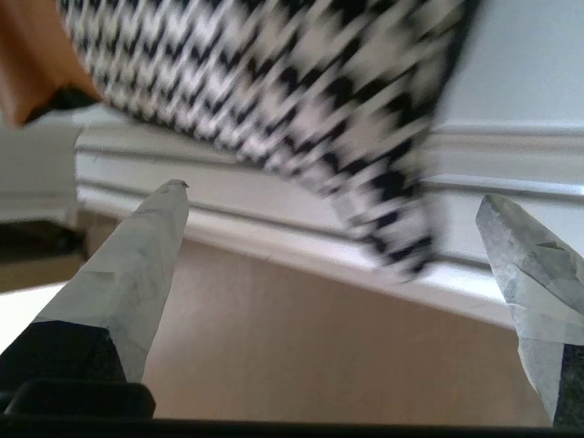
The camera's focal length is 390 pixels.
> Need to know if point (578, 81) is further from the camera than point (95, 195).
No
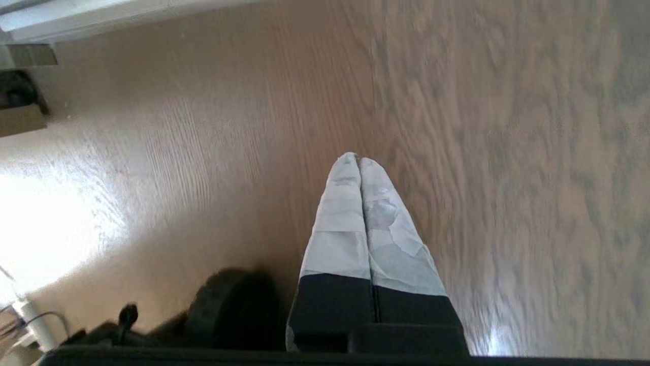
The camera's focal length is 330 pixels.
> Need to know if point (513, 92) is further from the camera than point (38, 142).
No
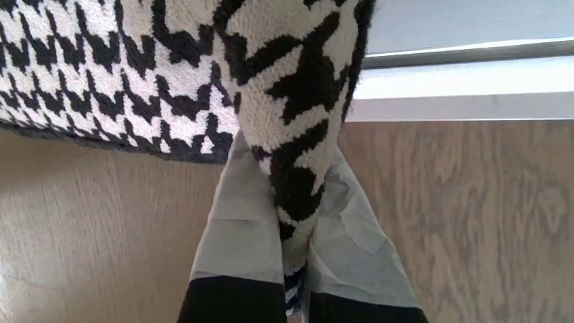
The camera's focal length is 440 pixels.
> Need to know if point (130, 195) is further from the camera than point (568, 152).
Yes
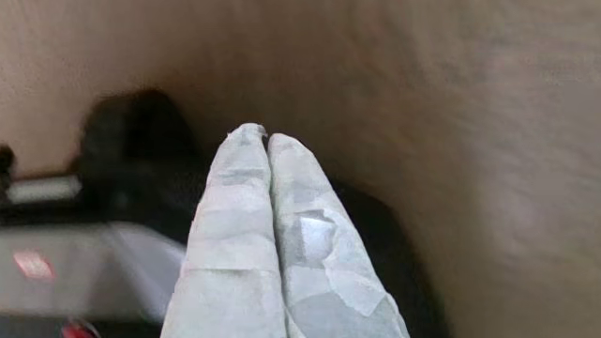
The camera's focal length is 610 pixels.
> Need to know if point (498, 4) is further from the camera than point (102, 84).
No
